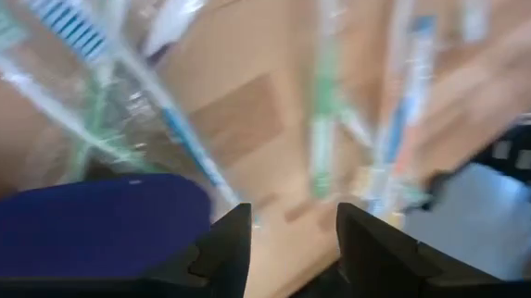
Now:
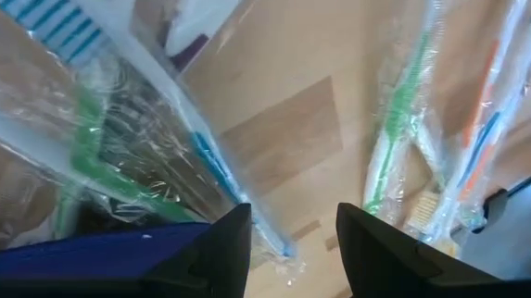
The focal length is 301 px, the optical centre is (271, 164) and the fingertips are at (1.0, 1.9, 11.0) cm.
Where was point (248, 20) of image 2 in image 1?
[201, 32]
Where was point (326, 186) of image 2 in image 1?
[277, 160]
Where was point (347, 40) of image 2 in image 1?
[278, 45]
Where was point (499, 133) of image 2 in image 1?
[417, 117]
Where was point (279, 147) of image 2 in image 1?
[235, 126]
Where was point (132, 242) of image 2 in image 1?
[121, 185]
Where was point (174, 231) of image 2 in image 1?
[154, 179]
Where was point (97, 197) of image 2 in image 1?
[101, 153]
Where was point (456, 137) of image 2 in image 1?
[377, 120]
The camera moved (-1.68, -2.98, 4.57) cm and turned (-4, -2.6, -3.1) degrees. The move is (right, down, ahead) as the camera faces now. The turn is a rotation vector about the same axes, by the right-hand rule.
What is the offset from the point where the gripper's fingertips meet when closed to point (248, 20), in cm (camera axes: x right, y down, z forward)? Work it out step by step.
Match in image 1: (201, 32)
Lens distortion: small
Without the rotation = (201, 32) rotated by (4, 2.6, 3.1) degrees = (221, 4)
Shift in x = 221 - 248 = -27 px
Pixels from centre = 221 - 271 = -50 px
Depth = (focal length * move right - pixels from centre * move ahead) / shift = (301 * (-1.68) - (-50) * 4.57) / (-27) = (-505.68 - (-228.5)) / (-27) = -277.18 / (-27) = 10.3 cm
Right of the camera = (x - centre x) * depth / focal length = (248 - 271) * 10.3 / 301 = -0.8 cm
Down from the camera = (y - centre y) * depth / focal length = (20 - 164) * 10.3 / 301 = -4.9 cm
From the fingertips = (right, down, depth) - fingertips = (-0.8, -4.9, 10.3) - (1.0, 1.9, 11.0) = (-1.8, -6.8, -0.7) cm
Would the fingertips close on that exact spot? no
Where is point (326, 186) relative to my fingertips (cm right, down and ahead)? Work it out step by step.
Match in image 1: (277, 160)
Lens distortion: small
Without the rotation = (277, 160) rotated by (4, 2.6, 3.1) degrees = (292, 140)
Shift in y = 140 - 186 = -46 px
Pixels from centre = 140 - 164 = -24 px
Depth = (focal length * move down - pixels from centre * move ahead) / shift = (301 * (-2.98) - (-24) * 4.57) / (-46) = (-896.98 - (-109.68)) / (-46) = -787.3 / (-46) = 17.1 cm
Right of the camera = (x - centre x) * depth / focal length = (326 - 271) * 17.1 / 301 = 3.1 cm
Down from the camera = (y - centre y) * depth / focal length = (186 - 164) * 17.1 / 301 = 1.2 cm
From the fingertips = (right, down, depth) - fingertips = (3.1, 1.2, 17.1) - (1.0, 1.9, 11.0) = (2.1, -0.7, 6.1) cm
Would the fingertips close on that exact spot? no
